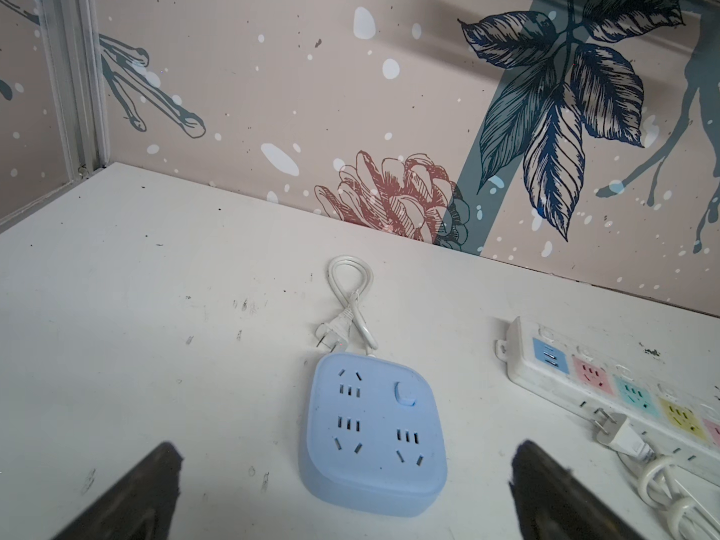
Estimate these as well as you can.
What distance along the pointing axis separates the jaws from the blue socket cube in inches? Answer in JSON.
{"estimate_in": 3.8}
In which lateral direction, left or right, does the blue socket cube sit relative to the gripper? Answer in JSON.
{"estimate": "right"}
